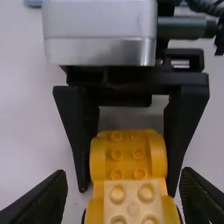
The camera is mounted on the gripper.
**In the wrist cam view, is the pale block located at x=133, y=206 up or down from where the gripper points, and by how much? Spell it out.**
two centimetres down

